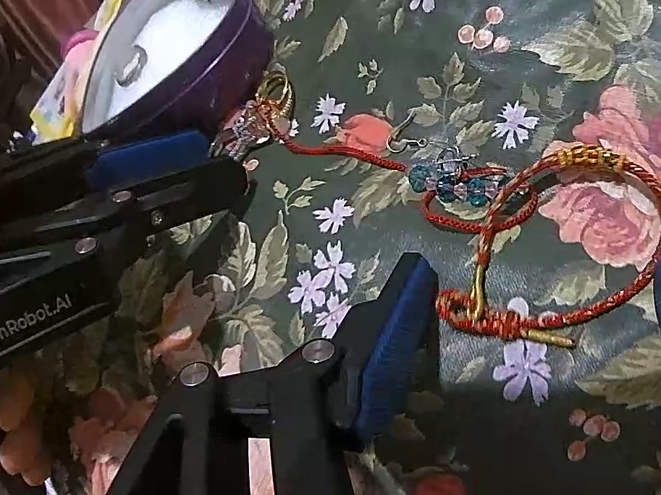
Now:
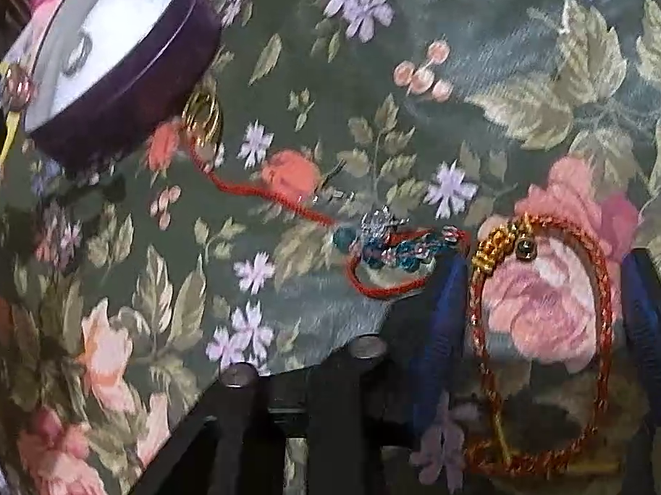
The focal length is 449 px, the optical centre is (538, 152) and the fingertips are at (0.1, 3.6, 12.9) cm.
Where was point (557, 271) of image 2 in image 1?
[616, 185]
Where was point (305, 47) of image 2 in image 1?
[371, 24]
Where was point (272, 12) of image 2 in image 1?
[335, 1]
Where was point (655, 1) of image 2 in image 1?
out of view
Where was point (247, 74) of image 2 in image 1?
[316, 54]
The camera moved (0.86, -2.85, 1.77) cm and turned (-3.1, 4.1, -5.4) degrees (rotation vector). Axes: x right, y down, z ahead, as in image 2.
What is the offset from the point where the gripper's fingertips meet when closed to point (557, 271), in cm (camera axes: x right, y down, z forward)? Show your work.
Match in image 1: (616, 185)
Lens distortion: small
Corrected for the turn = (616, 185) rotated by (3.1, -4.1, 5.4) degrees = (581, 166)
Disparity in y = 166 - 271 = -105 px
Pixels from centre = 166 - 152 = 14 px
Depth = (focal length × move down - pixels from centre × move ahead) / disparity = (449 × (-2.85) - 14 × 1.77) / (-105) = (-1279.65 - 24.78) / (-105) = -1304.43 / (-105) = 12.4 cm
Right of the camera = (x - centre x) × depth / focal length = (557 - 538) × 12.4 / 449 = 0.5 cm
Down from the camera = (y - centre y) × depth / focal length = (271 - 152) × 12.4 / 449 = 3.3 cm
Offset = (right, down, depth) - fingertips = (0.5, 3.3, 12.4) - (0.1, 3.6, 12.9) = (0.4, -0.3, -0.5) cm
Between the fingers? yes
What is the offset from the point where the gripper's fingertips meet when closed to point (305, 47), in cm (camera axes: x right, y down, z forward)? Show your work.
Match in image 1: (371, 24)
Lens distortion: significant, but it mostly cancels in the depth
Corrected for the turn = (371, 24) rotated by (3.1, -4.1, 5.4) degrees = (345, -24)
Disparity in y = -24 - 47 = -71 px
Pixels from centre = -24 - 152 = -176 px
Depth = (focal length × move down - pixels from centre × move ahead) / disparity = (449 × (-2.85) - (-176) × 1.77) / (-71) = (-1279.65 - (-311.52)) / (-71) = -968.13 / (-71) = 13.6 cm
Right of the camera ≈ -8.0 cm
Down from the camera ≈ -3.6 cm
Offset = (right, down, depth) - fingertips = (-8.0, -3.6, 13.6) - (0.1, 3.6, 12.9) = (-8.1, -7.2, 0.7) cm
Between the fingers? no
